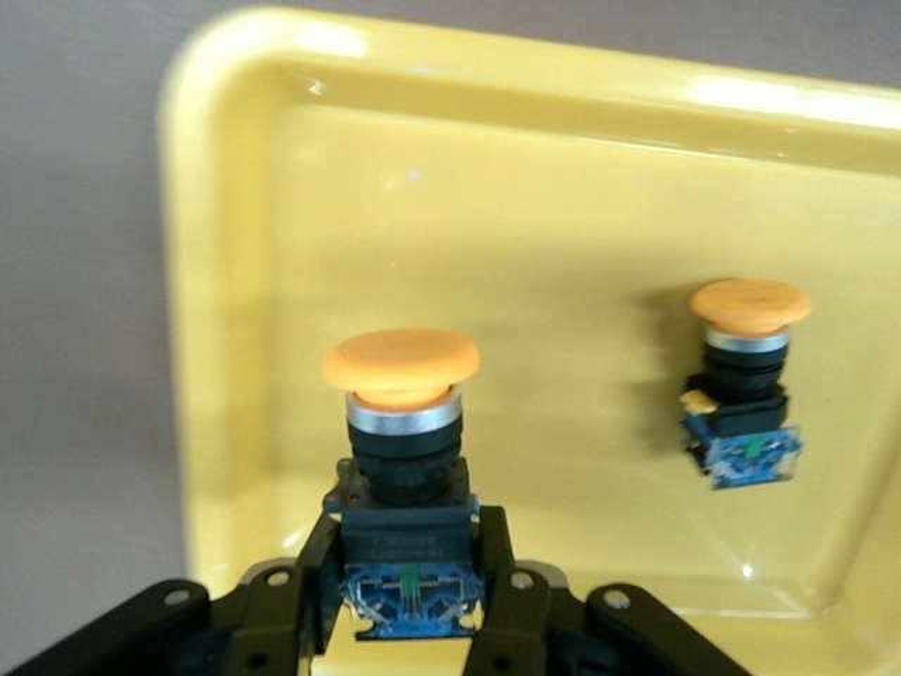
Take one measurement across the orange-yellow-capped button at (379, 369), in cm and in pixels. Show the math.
Physical size ~ 4.3 cm
Endpoints: (321, 369), (476, 369)
Size in the image = 476 - 321 = 155 px
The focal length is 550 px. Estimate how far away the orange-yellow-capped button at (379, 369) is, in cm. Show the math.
Depth = focal length * physical size / size in the image = 550 * 4.3 / 155 = 15.3 cm
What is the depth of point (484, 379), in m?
0.231
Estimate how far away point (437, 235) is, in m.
0.210
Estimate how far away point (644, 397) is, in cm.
23.8
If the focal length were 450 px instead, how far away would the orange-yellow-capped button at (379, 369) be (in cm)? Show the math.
Depth = focal length * physical size / size in the image = 450 * 4.3 / 155 = 12.5 cm
